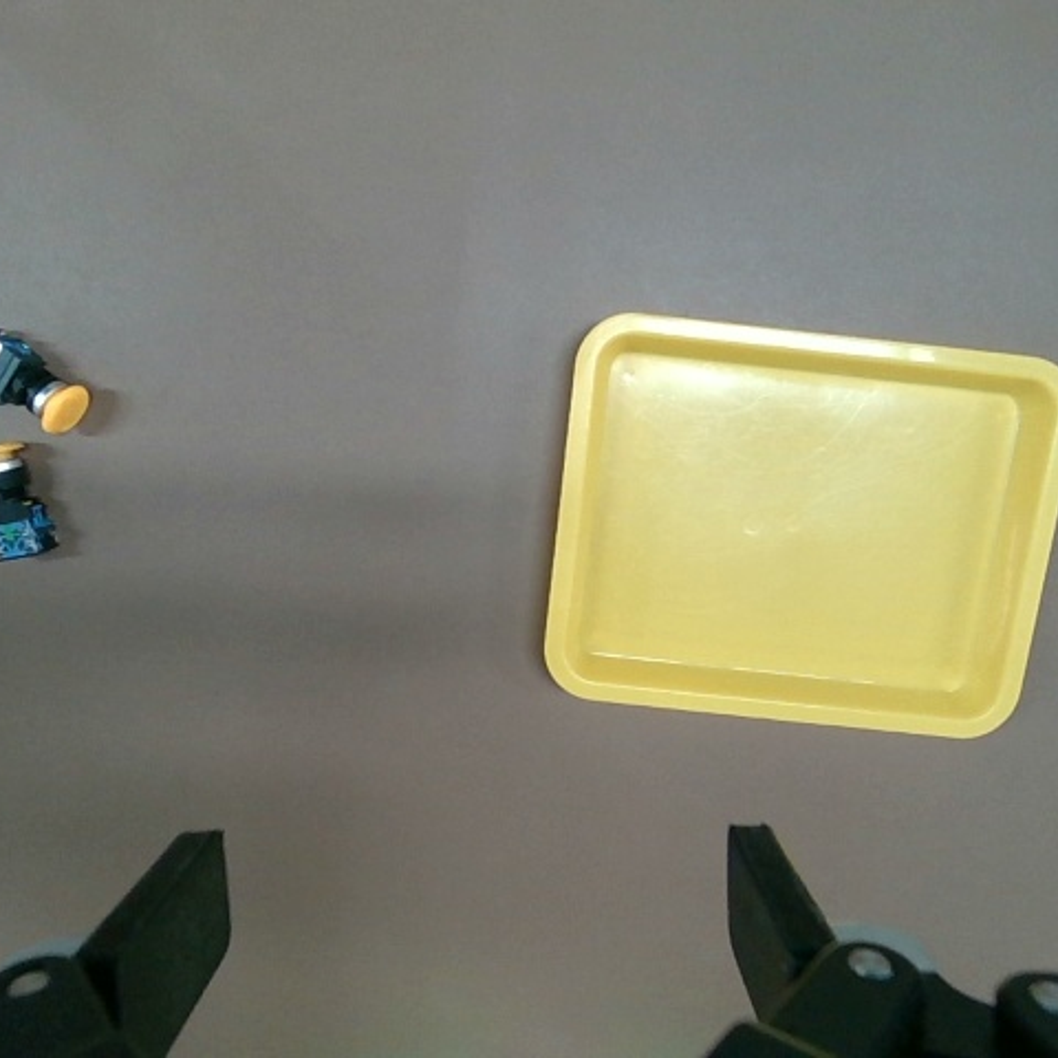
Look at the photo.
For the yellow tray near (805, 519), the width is 33.2cm.
